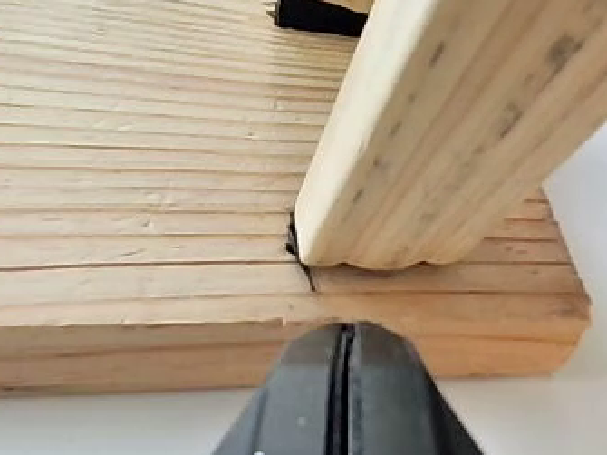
Is it the case that the spot at pixel [2, 242] is closer to the camera than the spot at pixel [346, 17]? Yes or no?
Yes.

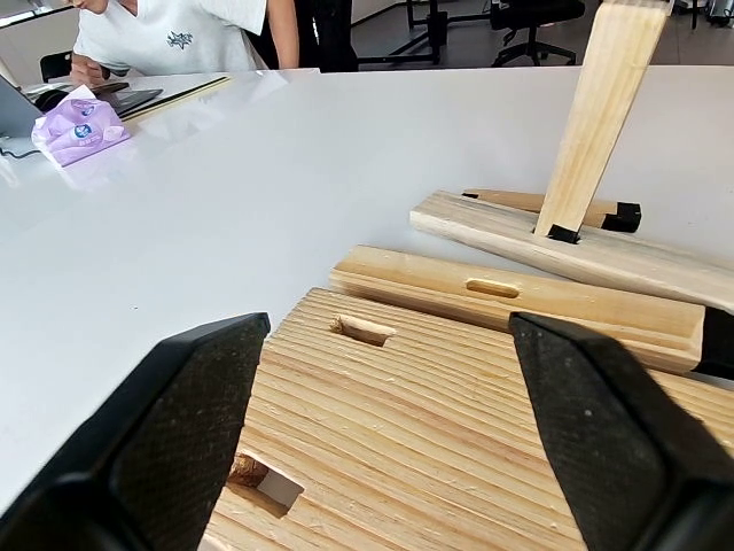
Is it the case that the spot at pixel [617, 293] is closer to the camera than the spot at pixel [711, 357]? Yes or no?
No.

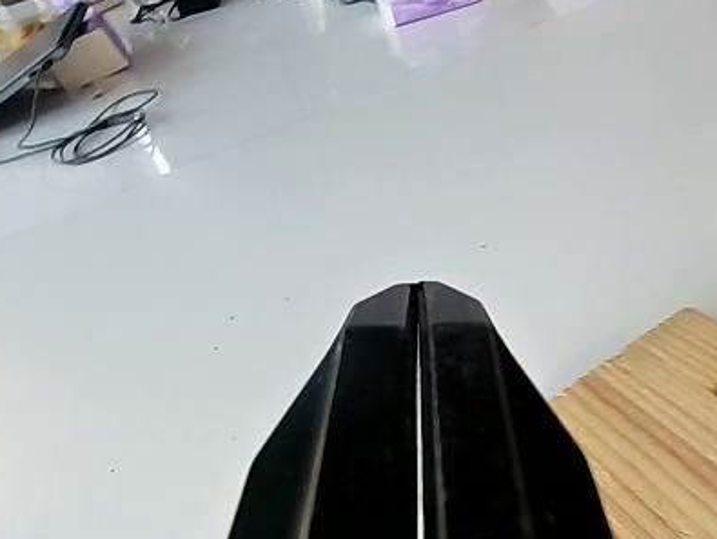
Is it the case that the spot at pixel [581, 276] is closer to the camera than the spot at pixel [414, 46]? Yes or no?
Yes.

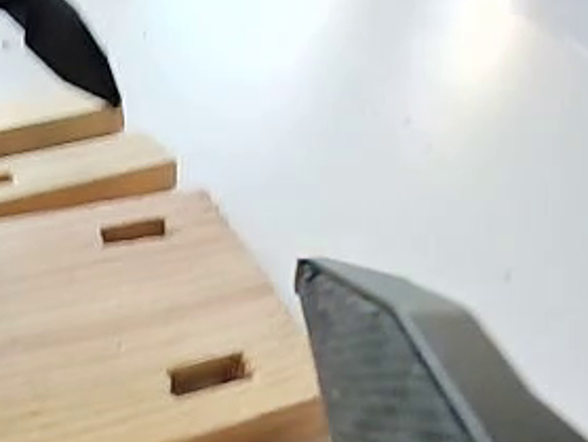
Is it the case that the spot at pixel [393, 131] is closer to the camera than the board at [13, 350]? Yes or no?
No.

